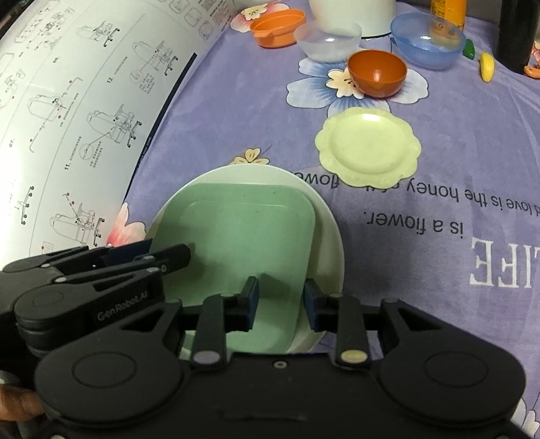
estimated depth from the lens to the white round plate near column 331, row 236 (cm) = 16.7
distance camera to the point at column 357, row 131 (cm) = 22.2
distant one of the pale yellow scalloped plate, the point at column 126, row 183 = point at column 126, row 183
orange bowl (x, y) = column 376, row 72
